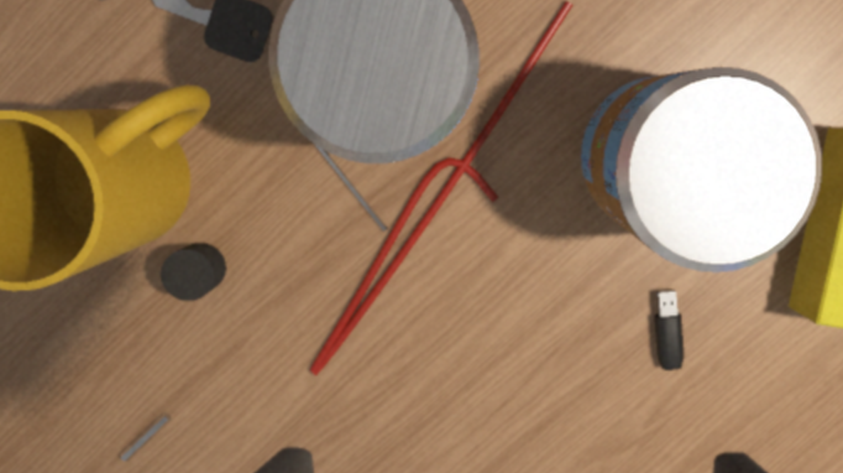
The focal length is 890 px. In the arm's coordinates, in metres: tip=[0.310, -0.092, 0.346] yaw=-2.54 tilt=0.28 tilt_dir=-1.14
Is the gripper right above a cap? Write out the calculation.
Cap: pixel (193, 270)
Spot straight below the gripper: (483, 229)
Gap right in the picture ≈ -0.133 m
Gap up in the picture ≈ -0.015 m
Picture right, in the arm's axes = (cos(yaw), sin(yaw)) = (cos(-2.54), sin(-2.54)) = (-0.824, -0.566)
Picture up, in the arm's axes = (-sin(yaw), cos(yaw)) = (0.566, -0.824)
Move = gap right × picture right + gap up × picture up = -0.133 × (-0.824, -0.566) + (-0.015) × (0.566, -0.824) = (0.101, 0.088) m
New position = tip + move = (0.310, -0.092) + (0.101, 0.088) = (0.411, -0.004) m
Distance to move = √(0.101² + 0.088²) = 0.134 m
Lined up (within 0.02 m)? 0.134 ≥ 0.02, so no
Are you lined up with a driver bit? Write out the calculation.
Driver bit: pixel (351, 188)
Spot straight below the gripper: (483, 229)
Gap right in the picture ≈ -0.063 m
Gap up in the picture ≈ 0.020 m
Picture right, in the arm's axes = (cos(yaw), sin(yaw)) = (cos(-2.54), sin(-2.54)) = (-0.824, -0.566)
Picture up, in the arm's axes = (-sin(yaw), cos(yaw)) = (0.566, -0.824)
Move = gap right × picture right + gap up × picture up = -0.063 × (-0.824, -0.566) + 0.020 × (0.566, -0.824) = (0.063, 0.019) m
New position = tip + move = (0.310, -0.092) + (0.063, 0.019) = (0.373, -0.073) m
Distance to move = √(0.063² + 0.019²) = 0.066 m
Lined up (within 0.02 m)? 0.066 ≥ 0.02, so no
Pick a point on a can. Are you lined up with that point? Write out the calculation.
Can: pixel (704, 165)
Spot straight below the gripper: (483, 229)
Gap right in the picture ≈ 0.077 m
Gap up in the picture ≈ 0.037 m
Picture right, in the arm's axes = (cos(yaw), sin(yaw)) = (cos(-2.54), sin(-2.54)) = (-0.824, -0.566)
Picture up, in the arm's axes = (-sin(yaw), cos(yaw)) = (0.566, -0.824)
Move = gap right × picture right + gap up × picture up = 0.077 × (-0.824, -0.566) + 0.037 × (0.566, -0.824) = (-0.043, -0.074) m
New position = tip + move = (0.310, -0.092) + (-0.043, -0.074) = (0.267, -0.166) m
Distance to move = √((-0.043)² + (-0.074)²) = 0.086 m
Lined up (within 0.02 m)? 0.086 ≥ 0.02, so no
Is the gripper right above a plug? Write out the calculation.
Plug: pixel (669, 331)
Spot straight below the gripper: (483, 229)
Gap right in the picture ≈ 0.089 m
Gap up in the picture ≈ -0.049 m
Picture right, in the arm's axes = (cos(yaw), sin(yaw)) = (cos(-2.54), sin(-2.54)) = (-0.824, -0.566)
Picture up, in the arm's axes = (-sin(yaw), cos(yaw)) = (0.566, -0.824)
Move = gap right × picture right + gap up × picture up = 0.089 × (-0.824, -0.566) + (-0.049) × (0.566, -0.824) = (-0.101, -0.010) m
New position = tip + move = (0.310, -0.092) + (-0.101, -0.010) = (0.209, -0.102) m
Distance to move = √((-0.101)² + (-0.010)²) = 0.101 m
Lined up (within 0.02 m)? 0.101 ≥ 0.02, so no
